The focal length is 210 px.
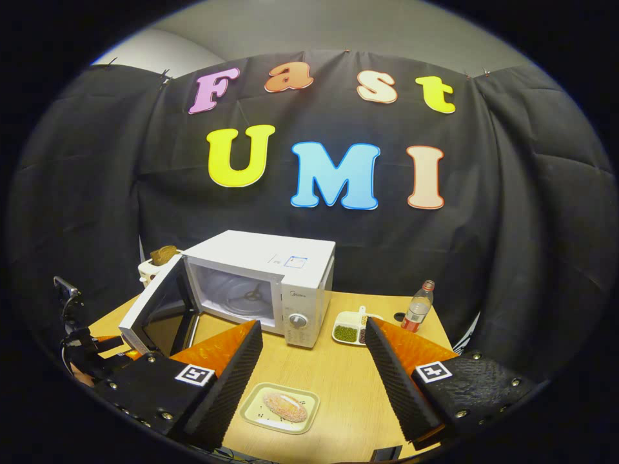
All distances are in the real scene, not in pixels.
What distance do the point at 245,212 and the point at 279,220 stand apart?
0.158 meters

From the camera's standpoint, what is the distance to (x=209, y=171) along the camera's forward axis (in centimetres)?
81.7

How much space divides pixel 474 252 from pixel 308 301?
807 millimetres

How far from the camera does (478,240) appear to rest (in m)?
0.689

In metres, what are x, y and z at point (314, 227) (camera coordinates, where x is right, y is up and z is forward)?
(0.020, 0.022, 0.830)

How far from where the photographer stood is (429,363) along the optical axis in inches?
2.78

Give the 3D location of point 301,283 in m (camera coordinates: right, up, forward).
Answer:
(-0.016, -0.118, 0.407)

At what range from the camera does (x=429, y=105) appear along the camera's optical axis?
63.4cm

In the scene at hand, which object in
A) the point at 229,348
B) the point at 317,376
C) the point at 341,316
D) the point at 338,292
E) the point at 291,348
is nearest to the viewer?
the point at 229,348

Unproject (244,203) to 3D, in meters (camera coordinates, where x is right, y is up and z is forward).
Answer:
(-0.279, 0.140, 0.843)

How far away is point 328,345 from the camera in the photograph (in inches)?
18.96

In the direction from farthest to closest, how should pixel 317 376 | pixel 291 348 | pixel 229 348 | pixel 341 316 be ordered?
pixel 341 316
pixel 291 348
pixel 317 376
pixel 229 348

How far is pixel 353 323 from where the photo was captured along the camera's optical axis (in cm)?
56.9

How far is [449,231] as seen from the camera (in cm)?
73.4

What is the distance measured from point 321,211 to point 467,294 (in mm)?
853

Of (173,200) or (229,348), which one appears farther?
(173,200)

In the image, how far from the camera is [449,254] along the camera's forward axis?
75.0cm

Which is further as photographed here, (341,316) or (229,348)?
(341,316)

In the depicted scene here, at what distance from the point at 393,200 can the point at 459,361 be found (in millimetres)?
777

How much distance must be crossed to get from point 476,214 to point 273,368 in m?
0.981

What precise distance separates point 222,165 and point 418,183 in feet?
2.719

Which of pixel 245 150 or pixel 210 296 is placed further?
pixel 245 150

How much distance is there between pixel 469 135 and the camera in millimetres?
620
